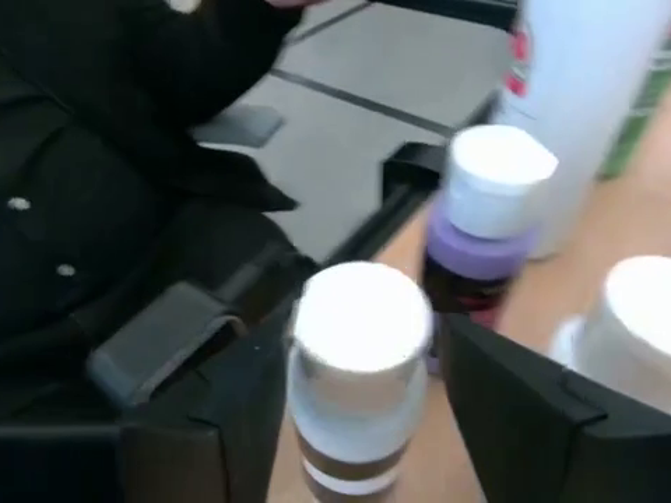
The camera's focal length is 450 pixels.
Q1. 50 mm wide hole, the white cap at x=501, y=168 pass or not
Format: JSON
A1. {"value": true}

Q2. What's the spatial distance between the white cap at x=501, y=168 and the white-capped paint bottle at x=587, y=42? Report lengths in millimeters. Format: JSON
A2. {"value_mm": 70}

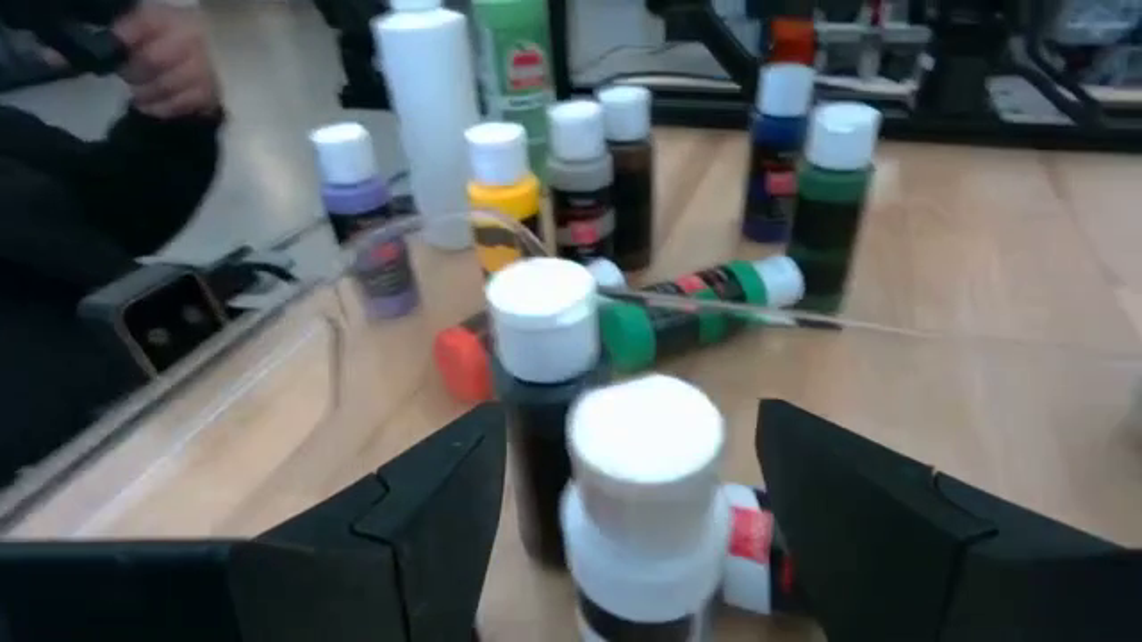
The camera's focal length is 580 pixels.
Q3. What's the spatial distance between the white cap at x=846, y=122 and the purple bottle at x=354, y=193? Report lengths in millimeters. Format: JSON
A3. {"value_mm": 228}

